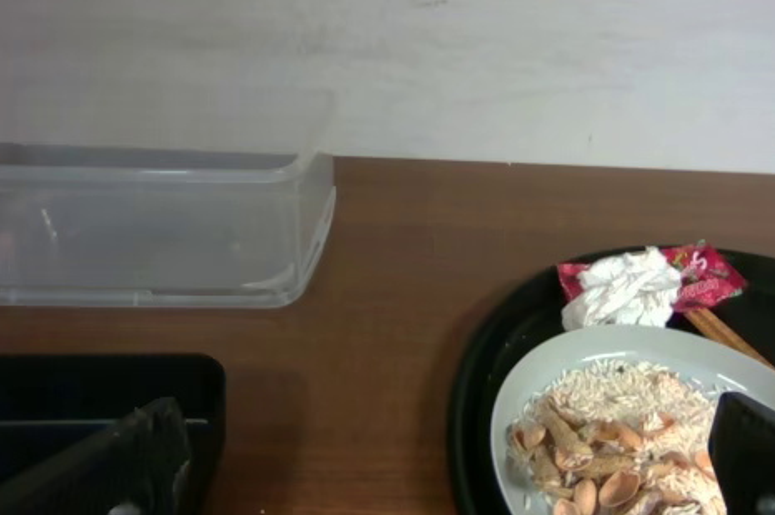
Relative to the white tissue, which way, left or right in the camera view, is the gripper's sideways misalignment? left
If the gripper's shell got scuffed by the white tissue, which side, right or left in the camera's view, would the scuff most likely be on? right
